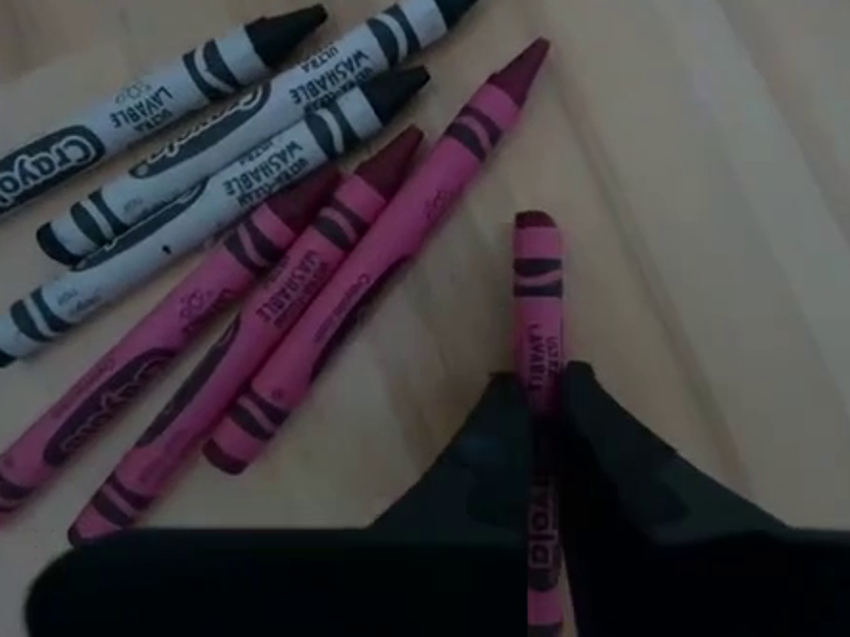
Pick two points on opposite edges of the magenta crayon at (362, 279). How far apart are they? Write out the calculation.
True size ≈ 9.1 cm
Edges: (217, 467), (546, 42)
Apparent size = √((546 - 217)² + (467 - 42)²) = 537 px
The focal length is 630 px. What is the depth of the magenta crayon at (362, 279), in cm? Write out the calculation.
Depth = focal length × true size / apparent size = 630 × 9.1 / 537 = 10.7 cm
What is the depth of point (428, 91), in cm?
11.0
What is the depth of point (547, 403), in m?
0.10
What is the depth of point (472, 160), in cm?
10.4
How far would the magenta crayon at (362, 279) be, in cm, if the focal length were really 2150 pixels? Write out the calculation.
Depth = focal length × true size / apparent size = 2150 × 9.1 / 537 = 36.4 cm
